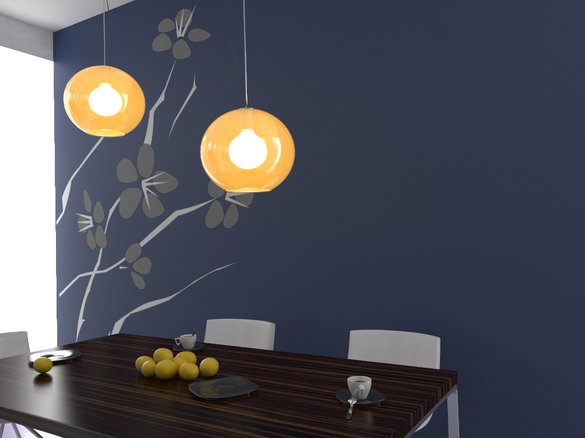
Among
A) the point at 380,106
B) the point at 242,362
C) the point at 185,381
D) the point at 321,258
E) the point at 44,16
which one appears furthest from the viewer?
the point at 44,16

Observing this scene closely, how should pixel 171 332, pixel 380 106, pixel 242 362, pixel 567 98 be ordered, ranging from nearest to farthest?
pixel 242 362 < pixel 567 98 < pixel 380 106 < pixel 171 332

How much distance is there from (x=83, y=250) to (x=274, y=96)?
2499mm

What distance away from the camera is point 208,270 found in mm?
4022

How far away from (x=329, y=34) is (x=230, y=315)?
2.18m

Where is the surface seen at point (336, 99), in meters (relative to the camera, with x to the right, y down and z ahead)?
(0.30, -0.81, 3.44)

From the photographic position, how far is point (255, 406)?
169 cm

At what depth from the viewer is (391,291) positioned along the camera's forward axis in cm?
321

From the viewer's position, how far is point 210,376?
2061 millimetres

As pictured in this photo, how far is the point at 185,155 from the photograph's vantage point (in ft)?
13.7

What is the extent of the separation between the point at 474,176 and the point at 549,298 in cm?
78

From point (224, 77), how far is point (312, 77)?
2.63 feet

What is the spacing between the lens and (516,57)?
2842mm

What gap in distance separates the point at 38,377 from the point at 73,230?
3.04 meters

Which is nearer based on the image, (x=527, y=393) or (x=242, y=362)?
(x=242, y=362)

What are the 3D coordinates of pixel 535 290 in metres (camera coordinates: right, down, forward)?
(1.33, 0.39, 2.78)

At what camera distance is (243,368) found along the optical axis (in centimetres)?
220

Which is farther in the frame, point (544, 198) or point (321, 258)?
point (321, 258)

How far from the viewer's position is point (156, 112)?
435cm

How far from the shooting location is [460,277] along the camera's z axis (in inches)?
118

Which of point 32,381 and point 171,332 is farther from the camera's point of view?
point 171,332

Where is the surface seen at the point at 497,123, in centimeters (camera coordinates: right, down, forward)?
(117, -55, 289)

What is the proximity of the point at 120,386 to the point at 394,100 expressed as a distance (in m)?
2.30
